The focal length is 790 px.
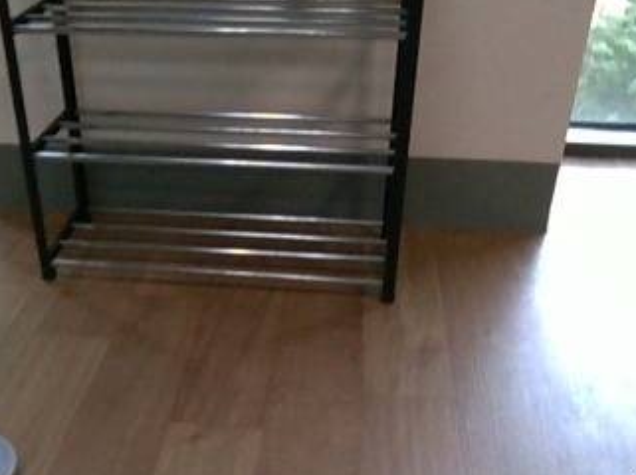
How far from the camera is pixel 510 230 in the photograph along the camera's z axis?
4.317 ft

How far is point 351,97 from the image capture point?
1.257 m

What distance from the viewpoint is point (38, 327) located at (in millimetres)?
996

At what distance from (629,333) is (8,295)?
2.716 ft

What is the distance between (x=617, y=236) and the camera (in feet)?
4.249

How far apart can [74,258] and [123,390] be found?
36.3cm

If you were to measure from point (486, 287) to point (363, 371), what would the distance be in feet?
0.917

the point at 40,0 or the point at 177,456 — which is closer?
the point at 177,456

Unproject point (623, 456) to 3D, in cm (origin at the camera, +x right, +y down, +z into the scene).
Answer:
(31.6, 22.9, 83.4)

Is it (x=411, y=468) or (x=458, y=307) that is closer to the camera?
(x=411, y=468)

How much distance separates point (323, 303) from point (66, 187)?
0.540m

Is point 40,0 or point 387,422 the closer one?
point 387,422

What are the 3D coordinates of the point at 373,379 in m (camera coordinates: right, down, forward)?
(0.064, 0.168, 0.933)

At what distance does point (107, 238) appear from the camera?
1.248m

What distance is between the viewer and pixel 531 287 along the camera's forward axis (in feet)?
3.750

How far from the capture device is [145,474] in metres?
0.774

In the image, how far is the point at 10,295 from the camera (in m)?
1.062

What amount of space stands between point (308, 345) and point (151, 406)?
221 mm

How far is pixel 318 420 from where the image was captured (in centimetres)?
86.2

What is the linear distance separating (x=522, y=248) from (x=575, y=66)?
0.273 metres

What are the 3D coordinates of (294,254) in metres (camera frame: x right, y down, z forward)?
(-0.037, 0.026, 1.178)
